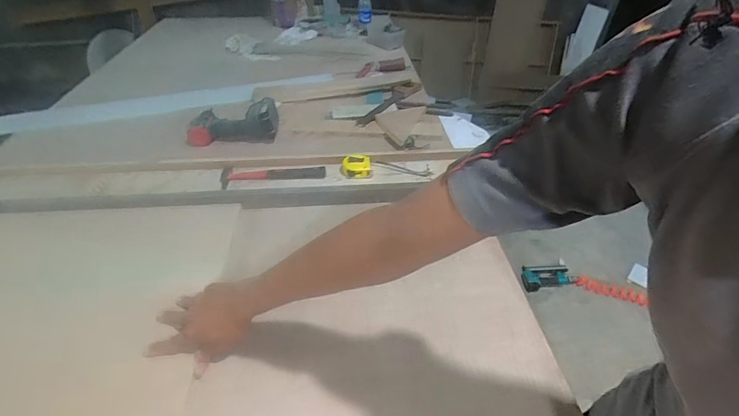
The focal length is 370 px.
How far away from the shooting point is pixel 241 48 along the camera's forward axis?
79.54 inches

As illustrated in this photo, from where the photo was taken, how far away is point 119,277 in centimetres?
72.1

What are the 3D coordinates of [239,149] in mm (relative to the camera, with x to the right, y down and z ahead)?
(-366, -166, 1052)

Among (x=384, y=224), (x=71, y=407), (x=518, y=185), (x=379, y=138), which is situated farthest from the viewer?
(x=379, y=138)

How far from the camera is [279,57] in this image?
1943mm

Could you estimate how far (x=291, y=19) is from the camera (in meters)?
2.284

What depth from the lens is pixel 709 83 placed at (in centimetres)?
18.1

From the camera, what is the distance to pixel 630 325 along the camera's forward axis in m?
1.554

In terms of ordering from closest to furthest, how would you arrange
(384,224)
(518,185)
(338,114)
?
1. (518,185)
2. (384,224)
3. (338,114)

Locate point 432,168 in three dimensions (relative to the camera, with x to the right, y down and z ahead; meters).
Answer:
(0.155, -0.096, 0.914)

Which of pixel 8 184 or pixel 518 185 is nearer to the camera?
pixel 518 185

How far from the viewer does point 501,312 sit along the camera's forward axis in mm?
634

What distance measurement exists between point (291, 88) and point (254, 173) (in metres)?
0.578

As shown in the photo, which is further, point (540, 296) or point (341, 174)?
point (540, 296)

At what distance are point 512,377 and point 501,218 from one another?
36.7 cm

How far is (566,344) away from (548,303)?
19.8 centimetres

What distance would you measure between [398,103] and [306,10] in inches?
63.57

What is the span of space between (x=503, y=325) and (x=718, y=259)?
0.446 meters

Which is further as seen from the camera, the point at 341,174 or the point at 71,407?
the point at 341,174

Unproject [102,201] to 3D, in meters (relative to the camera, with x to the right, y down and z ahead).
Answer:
(-0.581, -0.014, 0.811)

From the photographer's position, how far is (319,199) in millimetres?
840

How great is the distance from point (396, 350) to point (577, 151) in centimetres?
44.2

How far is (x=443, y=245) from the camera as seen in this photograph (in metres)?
0.330
